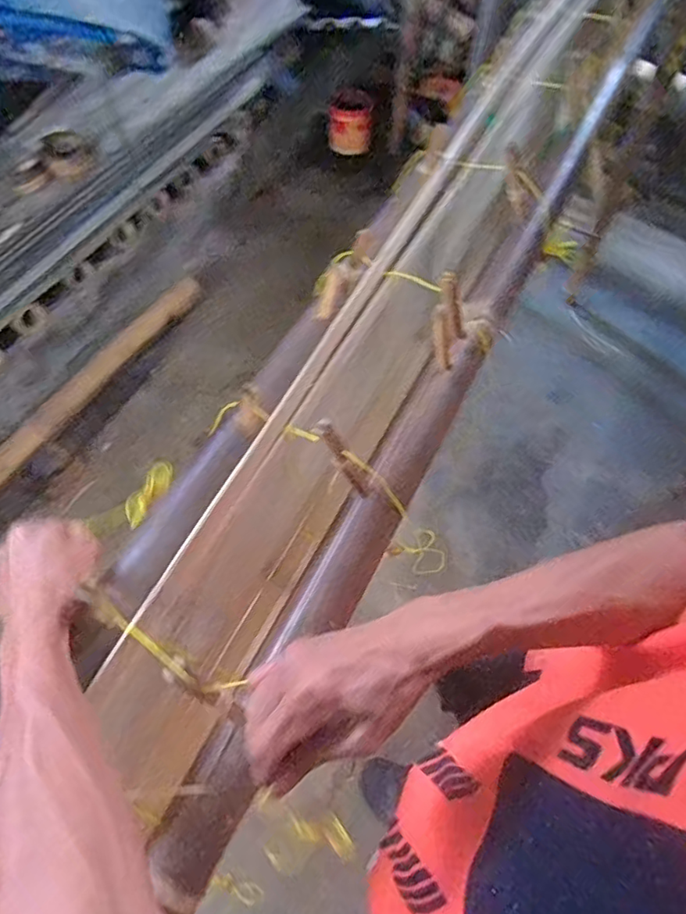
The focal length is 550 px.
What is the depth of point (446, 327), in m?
0.501
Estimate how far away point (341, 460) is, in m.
0.418
